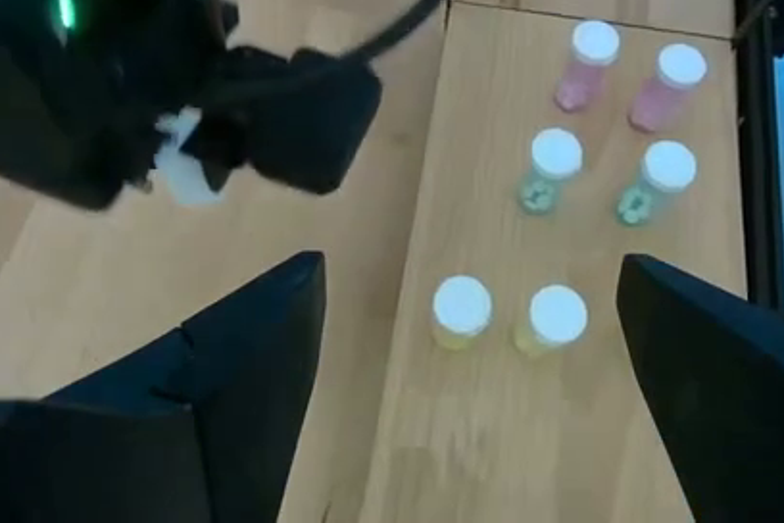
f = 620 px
### With this view, which vertical direction should the gripper go to avoid bumping into the pale round cap at (556,308)?
up

### Looking at the frame, which way is the bottle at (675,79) from the white cap at (667,166), up or down?
up

### Could you check whether the gripper is right or left of the pale round cap at (556,308) in this image?
left

### Moving the bottle toward the pale round cap at (556,308): is that a move to the left or to the right in this view?
left

### which way must the white cap at (667,166) travel sideways to end up centred in the photo?
left

